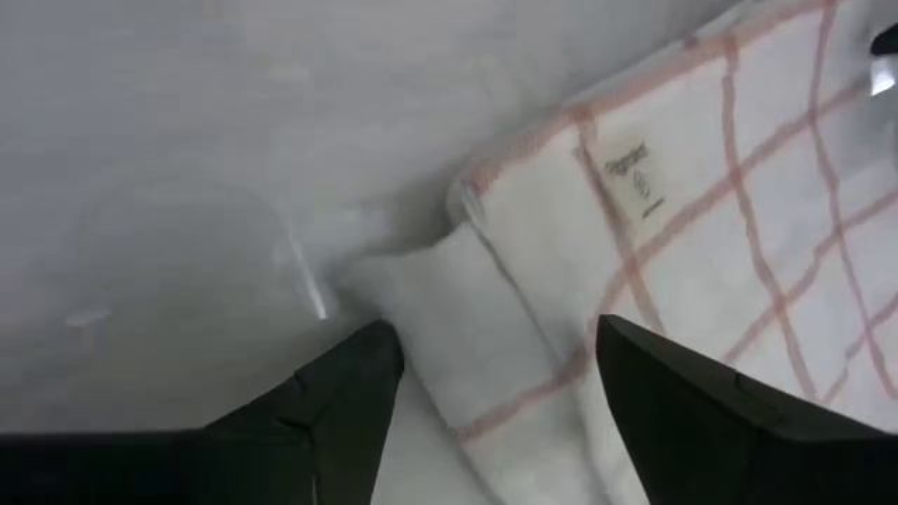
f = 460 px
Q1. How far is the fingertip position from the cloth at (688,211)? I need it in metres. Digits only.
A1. 0.087

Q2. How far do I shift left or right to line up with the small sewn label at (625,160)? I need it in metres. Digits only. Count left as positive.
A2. -0.040

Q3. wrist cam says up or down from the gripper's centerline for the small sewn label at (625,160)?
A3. up

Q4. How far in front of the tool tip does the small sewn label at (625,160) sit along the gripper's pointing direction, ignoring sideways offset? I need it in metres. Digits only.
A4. 0.038

